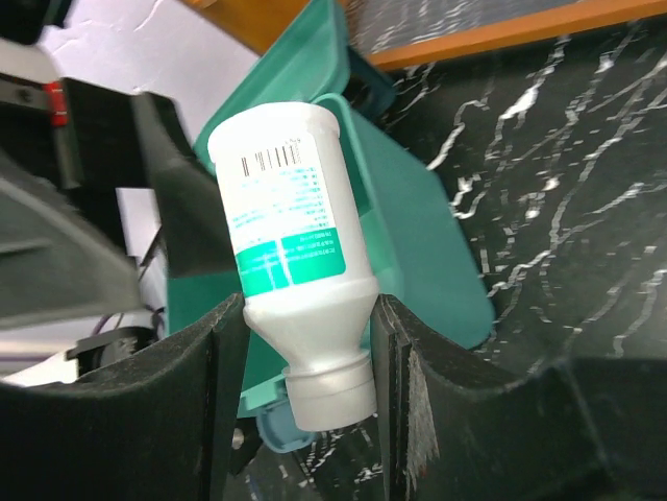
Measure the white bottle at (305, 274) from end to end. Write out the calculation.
True size ≈ 9.9 cm
Opposite edges: (269, 103), (338, 427)
Size in pixels = √((338 - 269)² + (427 - 103)²) = 331 px
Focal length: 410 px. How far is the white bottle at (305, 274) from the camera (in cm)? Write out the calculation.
Distance = focal length × true size / size in pixels = 410 × 9.9 / 331 = 12.3 cm
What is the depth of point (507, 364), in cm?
26.3
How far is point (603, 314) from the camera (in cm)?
23.3
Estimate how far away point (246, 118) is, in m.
0.123
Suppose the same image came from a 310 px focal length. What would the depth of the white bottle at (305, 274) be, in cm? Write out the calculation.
Distance = focal length × true size / size in pixels = 310 × 9.9 / 331 = 9.3 cm
